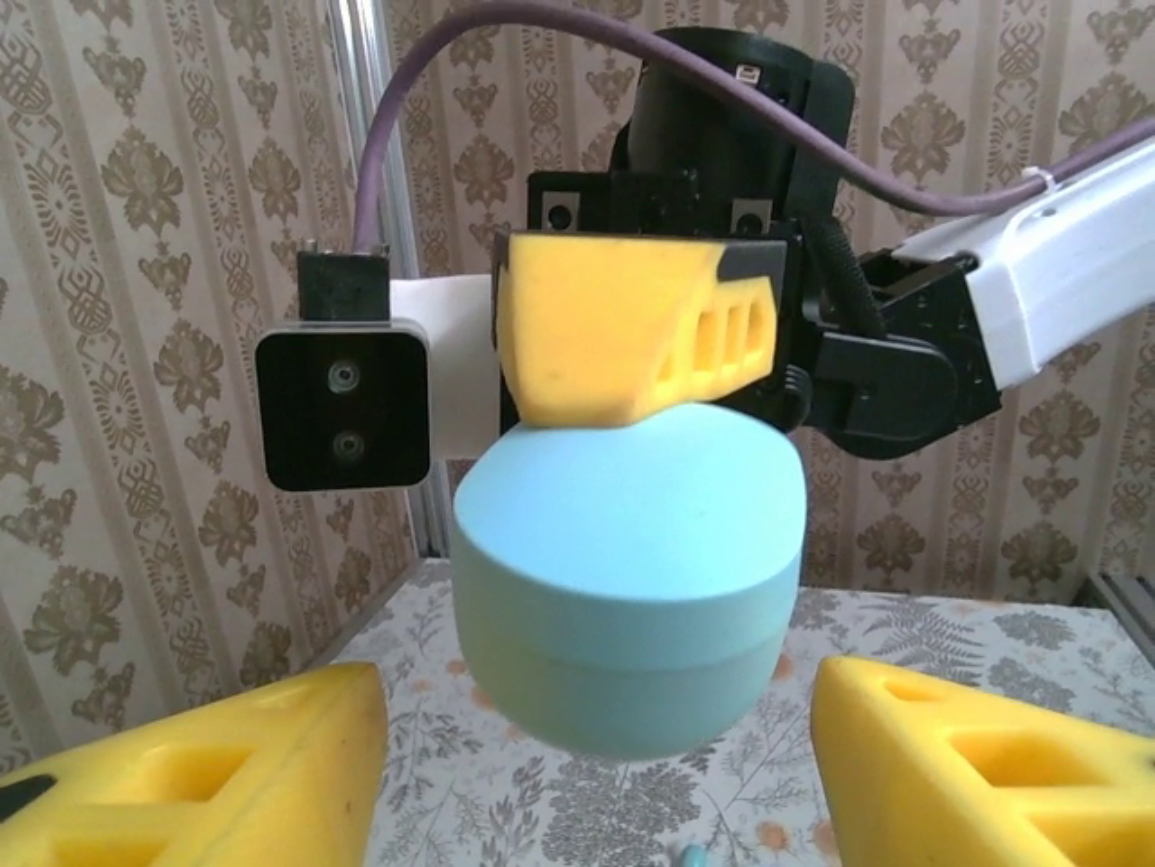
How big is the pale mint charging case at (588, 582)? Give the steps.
True span ≈ 3.6 cm
Endpoints: (453, 582), (798, 582)
Span in the image = 798 − 453 = 345 px
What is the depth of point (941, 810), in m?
0.061
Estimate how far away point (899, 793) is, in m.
0.068
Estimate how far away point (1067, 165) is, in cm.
26.2
